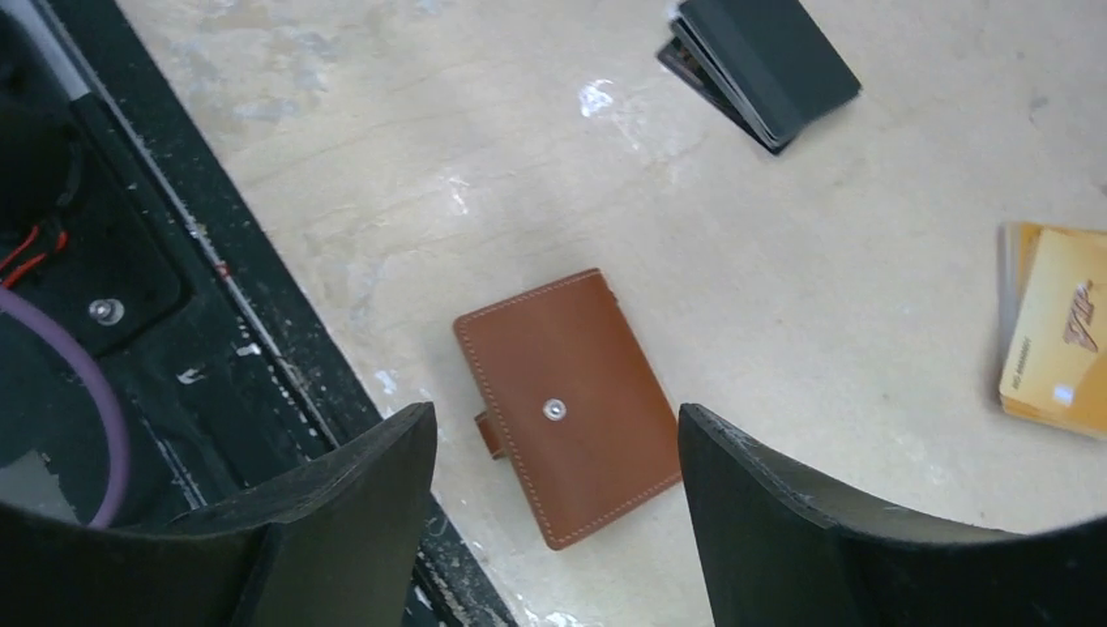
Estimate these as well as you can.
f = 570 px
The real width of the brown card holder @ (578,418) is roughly 82 mm.
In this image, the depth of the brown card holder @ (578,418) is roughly 247 mm.
